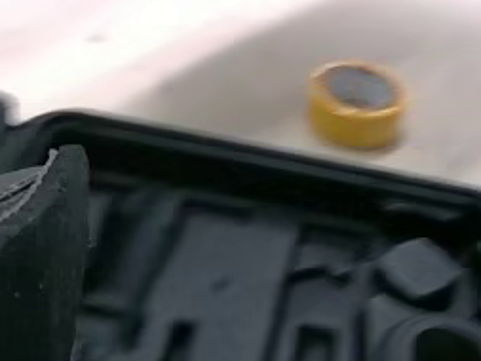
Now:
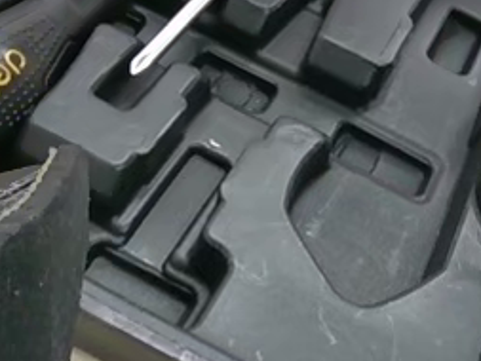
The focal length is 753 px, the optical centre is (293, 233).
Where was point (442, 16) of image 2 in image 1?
[291, 339]
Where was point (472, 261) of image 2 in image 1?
out of view
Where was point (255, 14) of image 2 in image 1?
out of view
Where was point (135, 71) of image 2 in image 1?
out of view
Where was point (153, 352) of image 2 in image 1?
out of view
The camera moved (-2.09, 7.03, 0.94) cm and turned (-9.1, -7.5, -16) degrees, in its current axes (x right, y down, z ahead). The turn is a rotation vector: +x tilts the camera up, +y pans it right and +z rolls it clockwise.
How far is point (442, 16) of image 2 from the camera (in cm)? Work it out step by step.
Same point in image 1: (291, 339)
Lens distortion: small
Without the rotation = (291, 339) rotated by (9.1, 7.5, 16) degrees = (376, 229)
Parallax in y = 229 - 16 = 213 px
Pixels from centre = 229 - 233 = -4 px
Depth = (focal length * move down - pixels from centre * move ahead) / parallax = (753 * 7.03 - (-4) * 0.94) / 213 = (5293.59 - (-3.76)) / 213 = 5297.35 / 213 = 24.9 cm
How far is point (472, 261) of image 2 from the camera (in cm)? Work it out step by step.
Same point in image 1: out of view, so can't triangulate
Estimated depth ≈ 17.8 cm
